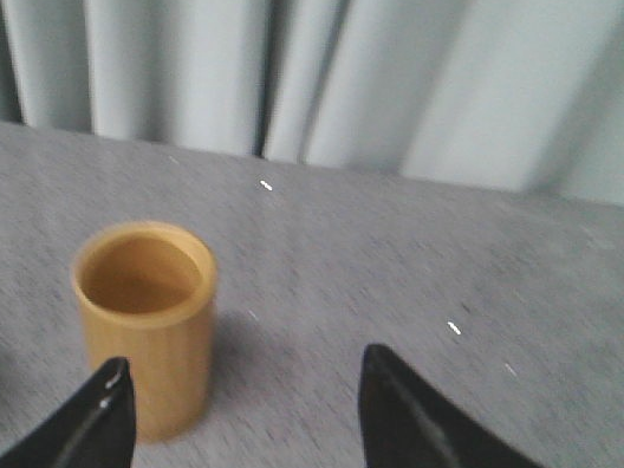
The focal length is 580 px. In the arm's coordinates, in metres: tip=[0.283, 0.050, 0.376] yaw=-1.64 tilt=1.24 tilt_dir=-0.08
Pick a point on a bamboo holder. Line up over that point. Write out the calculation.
Bamboo holder: pixel (149, 326)
Going straight down, the gripper lands: below the image
Gap right in the image ≈ -0.050 m
Gap up in the image ≈ 0.130 m
Image right, in the arm's axes = (cos(yaw), sin(yaw)) = (cos(-1.64), sin(-1.64)) = (-0.069, -0.998)
Image up, in the arm's axes = (-sin(yaw), cos(yaw)) = (0.998, -0.069)
Move = gap right · image right + gap up · image up = -0.050 · (-0.069, -0.998) + 0.130 · (0.998, -0.069) = (0.133, 0.041) m
Goal = tip + move = (0.283, 0.050) + (0.133, 0.041) = (0.416, 0.091) m
Length of the move = √(0.133² + 0.041²) = 0.139 m
Lined up before the move (within 0.02 m)? 0.139 ≥ 0.02, so no
